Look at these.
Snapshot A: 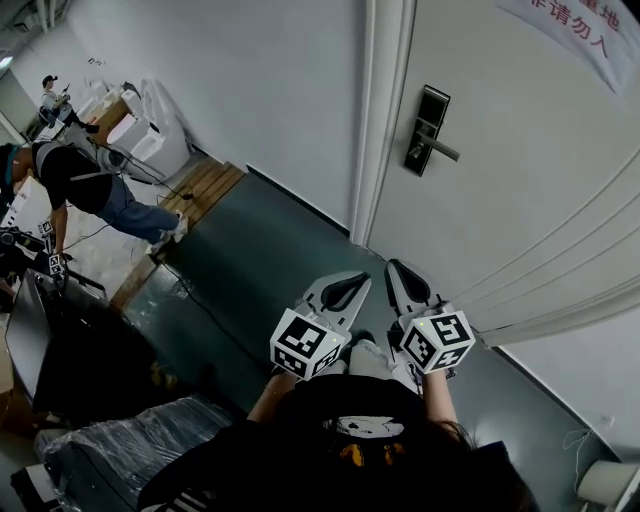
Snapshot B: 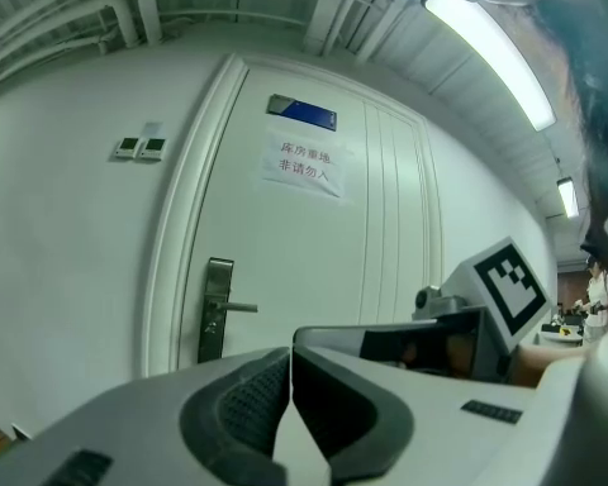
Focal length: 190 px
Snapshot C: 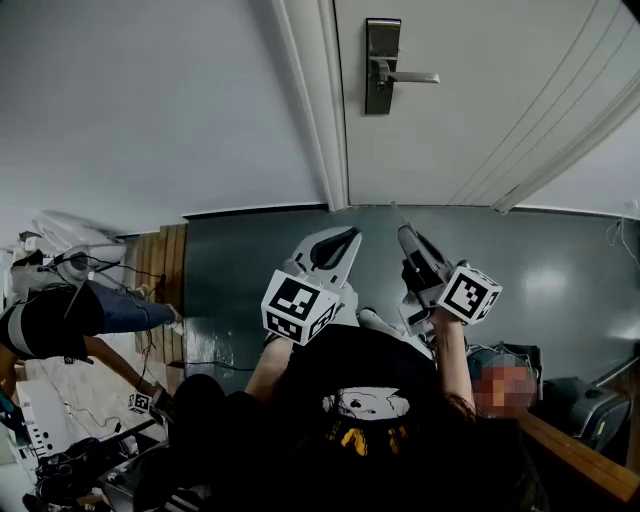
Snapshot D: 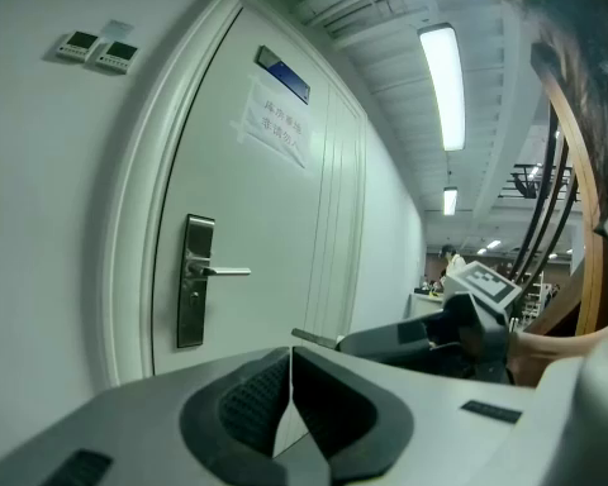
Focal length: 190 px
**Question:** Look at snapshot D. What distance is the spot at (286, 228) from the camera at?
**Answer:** 660 millimetres

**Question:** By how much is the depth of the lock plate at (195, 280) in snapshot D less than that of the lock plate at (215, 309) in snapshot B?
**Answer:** 65 millimetres

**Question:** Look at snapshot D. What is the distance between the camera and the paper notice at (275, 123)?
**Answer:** 601 millimetres

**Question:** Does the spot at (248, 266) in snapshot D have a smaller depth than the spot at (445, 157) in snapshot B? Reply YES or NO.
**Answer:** YES

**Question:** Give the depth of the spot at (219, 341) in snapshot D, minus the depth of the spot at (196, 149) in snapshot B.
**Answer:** -77 millimetres

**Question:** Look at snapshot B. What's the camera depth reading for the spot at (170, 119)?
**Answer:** 543 millimetres

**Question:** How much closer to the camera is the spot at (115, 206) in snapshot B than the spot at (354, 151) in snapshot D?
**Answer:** 624 millimetres

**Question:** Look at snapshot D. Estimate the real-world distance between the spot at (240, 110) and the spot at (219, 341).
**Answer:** 675 millimetres

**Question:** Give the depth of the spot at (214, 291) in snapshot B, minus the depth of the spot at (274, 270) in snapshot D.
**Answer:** -135 millimetres

